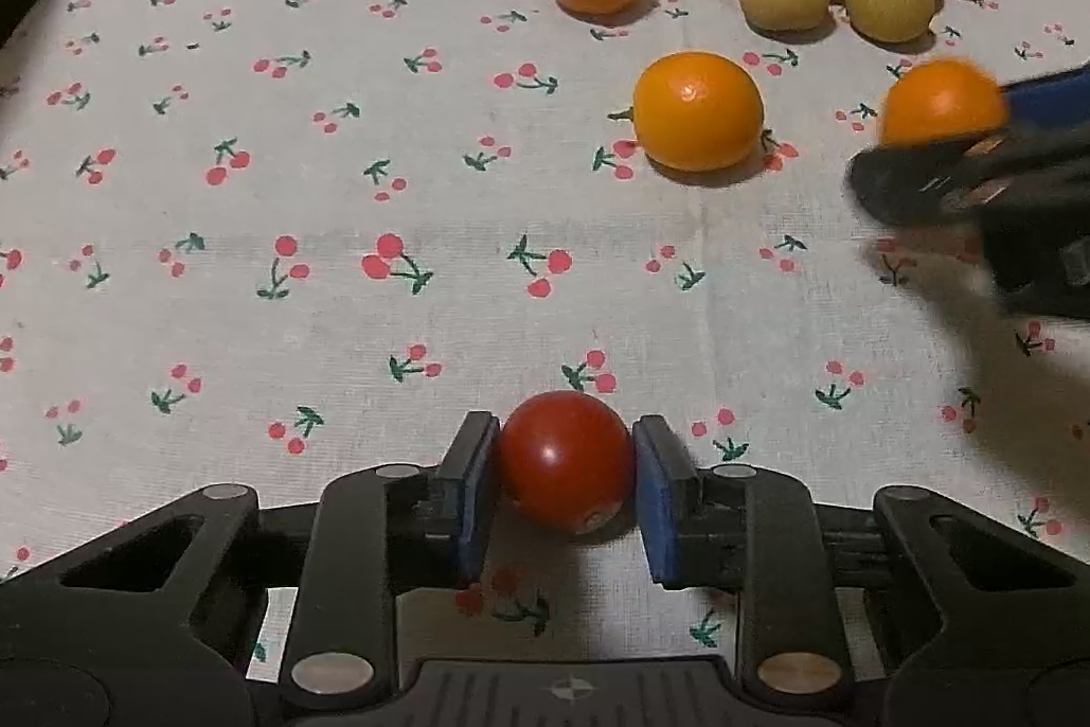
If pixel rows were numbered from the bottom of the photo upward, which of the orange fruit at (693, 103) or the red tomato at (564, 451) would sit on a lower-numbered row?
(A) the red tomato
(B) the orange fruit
(A)
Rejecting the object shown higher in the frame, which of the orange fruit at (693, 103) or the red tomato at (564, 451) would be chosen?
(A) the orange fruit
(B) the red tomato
(B)
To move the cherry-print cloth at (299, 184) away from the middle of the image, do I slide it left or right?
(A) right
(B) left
(B)
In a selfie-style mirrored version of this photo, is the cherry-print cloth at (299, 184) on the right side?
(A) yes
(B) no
(A)
